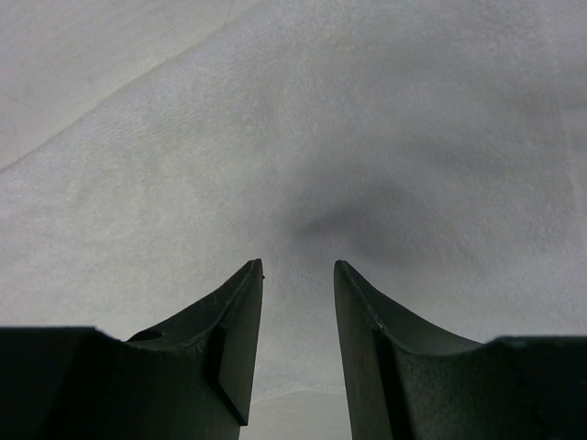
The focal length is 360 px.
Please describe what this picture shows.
The picture shows two dark gripper fingers reaching in from the bottom edge over a pale grey, softly wrinkled cloth that lies on a light surface.
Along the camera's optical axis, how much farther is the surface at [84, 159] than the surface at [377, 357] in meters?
0.11 m
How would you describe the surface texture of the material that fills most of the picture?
It appears soft and slightly fuzzy, with gentle folds and creases.
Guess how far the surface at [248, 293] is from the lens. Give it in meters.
0.11 m
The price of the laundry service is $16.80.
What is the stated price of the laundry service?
$16.80
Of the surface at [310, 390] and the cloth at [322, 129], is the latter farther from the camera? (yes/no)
no
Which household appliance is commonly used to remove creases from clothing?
An iron
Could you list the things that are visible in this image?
A pale grey cloth, a light surface beneath it and two black gripper fingers are visible.
